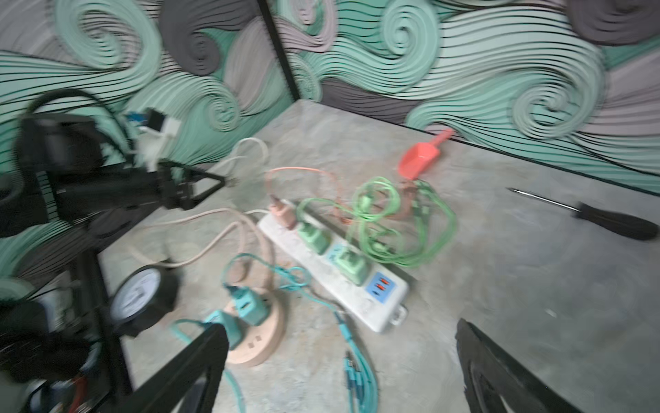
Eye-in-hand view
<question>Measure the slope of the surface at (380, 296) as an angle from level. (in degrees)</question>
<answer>0</answer>
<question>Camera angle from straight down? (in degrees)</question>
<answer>42</answer>
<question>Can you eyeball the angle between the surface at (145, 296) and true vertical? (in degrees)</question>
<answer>87</answer>
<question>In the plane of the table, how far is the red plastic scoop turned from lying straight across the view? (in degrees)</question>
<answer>30</answer>
